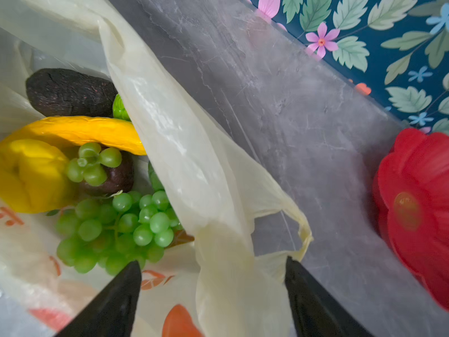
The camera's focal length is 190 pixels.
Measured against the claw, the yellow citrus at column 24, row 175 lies left.
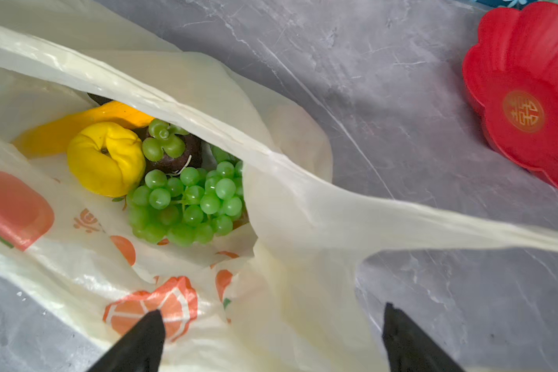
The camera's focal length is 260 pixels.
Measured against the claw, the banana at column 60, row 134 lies left.
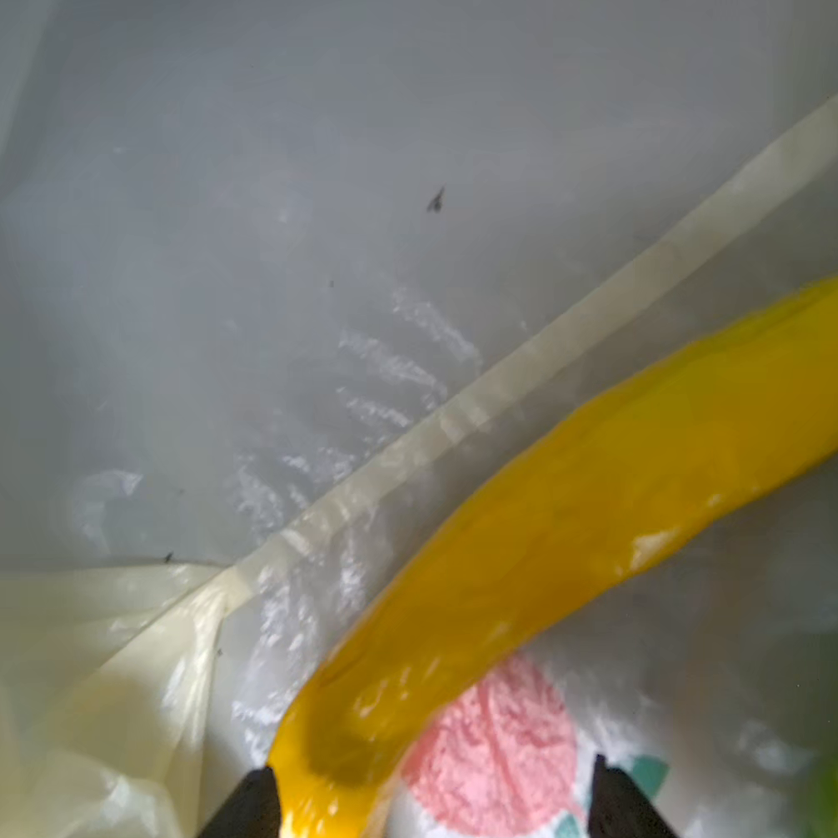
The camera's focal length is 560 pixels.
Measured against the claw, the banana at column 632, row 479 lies right.
